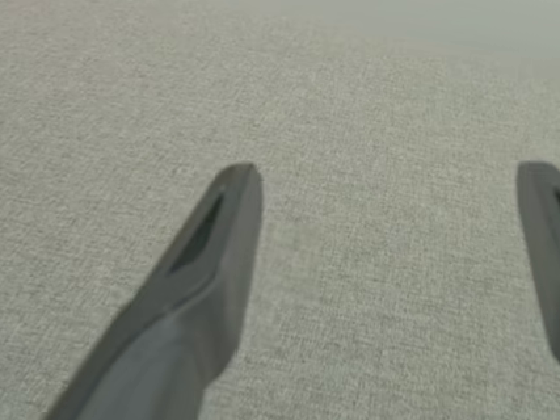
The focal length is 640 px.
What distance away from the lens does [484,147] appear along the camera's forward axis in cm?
32.3

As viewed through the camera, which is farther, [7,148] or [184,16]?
[184,16]

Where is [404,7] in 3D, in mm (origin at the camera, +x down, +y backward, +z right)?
(-253, -771, 153)

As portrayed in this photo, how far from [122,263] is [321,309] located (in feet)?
0.243

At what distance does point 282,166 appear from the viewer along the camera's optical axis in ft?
0.979

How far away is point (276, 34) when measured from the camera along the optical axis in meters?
0.432

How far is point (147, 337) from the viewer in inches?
3.10

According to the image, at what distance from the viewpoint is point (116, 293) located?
0.239 m

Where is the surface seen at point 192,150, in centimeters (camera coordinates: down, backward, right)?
(-2.8, -30.4, -3.9)

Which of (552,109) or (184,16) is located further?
(184,16)

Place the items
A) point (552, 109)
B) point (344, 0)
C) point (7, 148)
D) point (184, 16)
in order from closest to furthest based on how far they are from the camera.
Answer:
point (7, 148) → point (552, 109) → point (184, 16) → point (344, 0)

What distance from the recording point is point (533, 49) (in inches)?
29.62

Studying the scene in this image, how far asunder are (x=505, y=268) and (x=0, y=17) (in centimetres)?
35.1

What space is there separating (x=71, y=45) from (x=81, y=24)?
0.121 ft

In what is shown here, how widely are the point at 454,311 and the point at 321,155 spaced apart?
0.348ft

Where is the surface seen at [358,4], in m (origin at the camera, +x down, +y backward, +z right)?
(-0.258, -0.784, 0.097)

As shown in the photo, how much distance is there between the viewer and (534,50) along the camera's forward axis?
0.751m

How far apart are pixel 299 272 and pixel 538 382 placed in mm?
94

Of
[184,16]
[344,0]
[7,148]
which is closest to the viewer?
[7,148]

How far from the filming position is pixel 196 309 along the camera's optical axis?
0.082m

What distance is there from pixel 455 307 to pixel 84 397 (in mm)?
185

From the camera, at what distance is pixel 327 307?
9.27 inches
